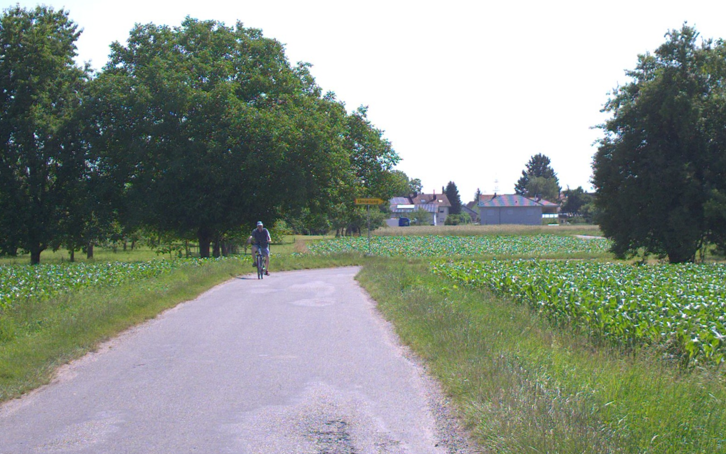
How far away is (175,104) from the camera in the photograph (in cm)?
7724

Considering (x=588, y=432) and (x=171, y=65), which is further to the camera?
(x=171, y=65)

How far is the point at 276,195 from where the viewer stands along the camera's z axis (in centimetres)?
7846

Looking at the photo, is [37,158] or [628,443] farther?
[37,158]

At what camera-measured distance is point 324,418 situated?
39.1 feet

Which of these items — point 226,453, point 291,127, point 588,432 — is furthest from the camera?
point 291,127

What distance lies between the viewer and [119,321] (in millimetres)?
21834

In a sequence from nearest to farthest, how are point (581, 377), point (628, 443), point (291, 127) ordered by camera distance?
point (628, 443) < point (581, 377) < point (291, 127)

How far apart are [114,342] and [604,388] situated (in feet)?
29.6

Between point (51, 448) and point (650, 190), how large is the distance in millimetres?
55789

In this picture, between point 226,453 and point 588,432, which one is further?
point 226,453

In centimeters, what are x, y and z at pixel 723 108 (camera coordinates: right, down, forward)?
(1515, -495, 6666)

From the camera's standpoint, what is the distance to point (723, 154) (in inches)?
2572

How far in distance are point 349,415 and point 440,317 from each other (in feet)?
25.8

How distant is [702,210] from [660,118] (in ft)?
14.1

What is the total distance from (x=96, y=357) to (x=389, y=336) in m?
4.22

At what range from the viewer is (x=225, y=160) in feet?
251

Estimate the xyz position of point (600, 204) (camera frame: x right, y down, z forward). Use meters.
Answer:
(10.60, -0.99, 71.11)

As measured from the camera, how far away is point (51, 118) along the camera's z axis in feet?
258

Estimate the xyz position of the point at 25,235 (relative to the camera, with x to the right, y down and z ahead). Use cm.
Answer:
(-1668, 39, 7910)

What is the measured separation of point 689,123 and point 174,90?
25.7 meters

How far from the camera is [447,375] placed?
15.0 metres

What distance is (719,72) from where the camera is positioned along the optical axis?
71367mm
